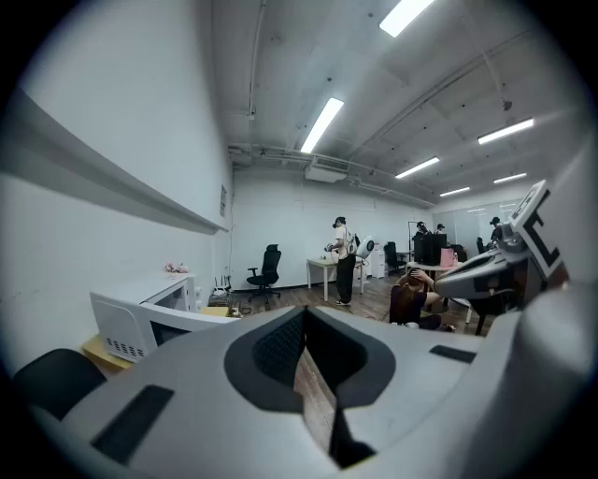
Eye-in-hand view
the spot at column 361, row 296 depth (from camera) (centimeters) = 275
the spot at column 298, row 210–the spot at column 221, row 159 distance (centimeters) = 213
nearer to lens (the spot at column 234, row 195 / the spot at column 298, row 210) = spot at column 234, row 195
the spot at column 221, row 159 z distance from camera (centimeters) = 201
